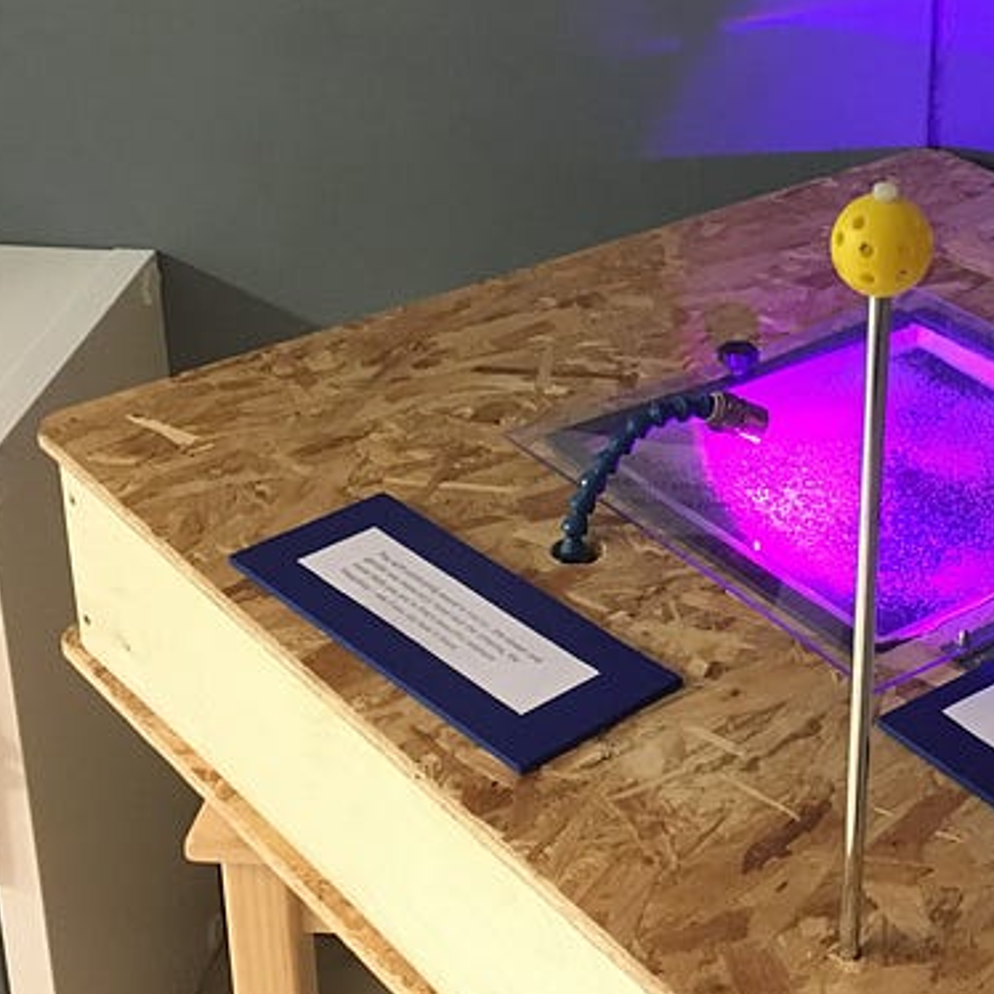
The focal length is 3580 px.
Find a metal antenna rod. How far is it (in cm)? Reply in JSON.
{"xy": [878, 277], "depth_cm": 198.4}
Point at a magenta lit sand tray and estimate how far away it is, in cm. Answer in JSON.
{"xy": [955, 487], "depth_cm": 254.1}
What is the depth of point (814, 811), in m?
2.252
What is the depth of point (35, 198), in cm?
320.1
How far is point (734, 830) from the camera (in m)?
2.235
